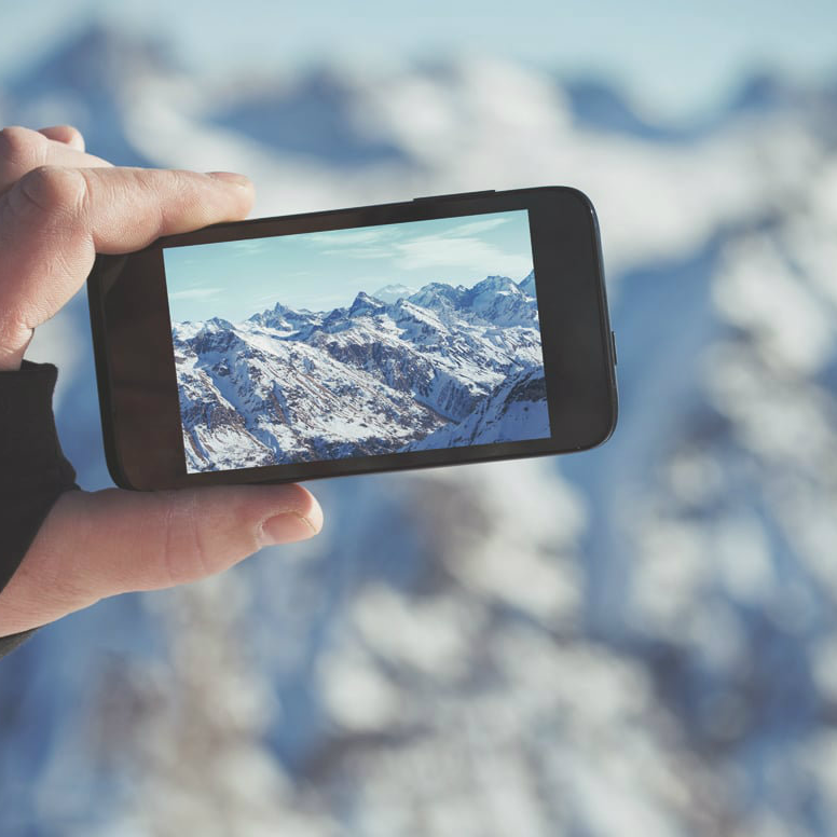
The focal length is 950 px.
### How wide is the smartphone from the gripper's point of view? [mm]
63 millimeters.

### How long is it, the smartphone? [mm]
122 millimeters.

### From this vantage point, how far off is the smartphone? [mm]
234 millimeters.

